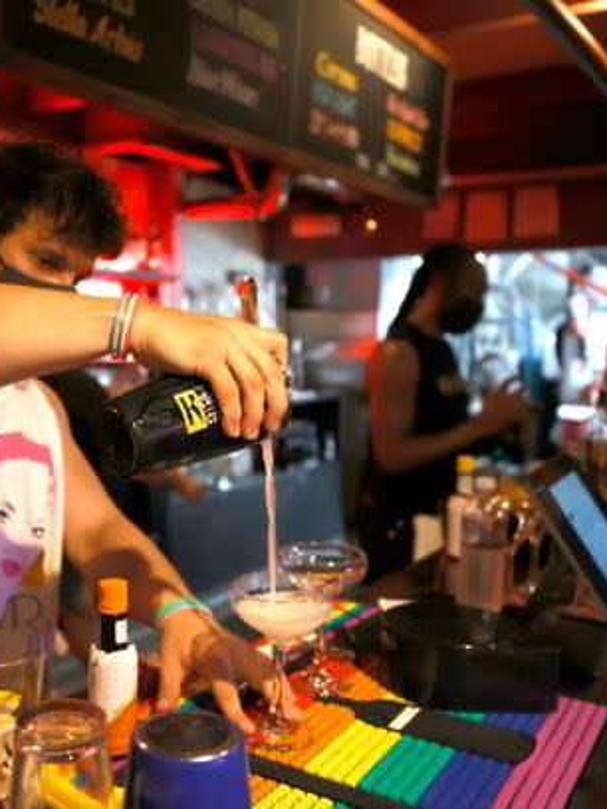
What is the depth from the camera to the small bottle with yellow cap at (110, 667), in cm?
96.7
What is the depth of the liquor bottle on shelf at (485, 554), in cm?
172.4
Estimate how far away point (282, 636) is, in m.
1.156
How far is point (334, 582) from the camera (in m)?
1.402
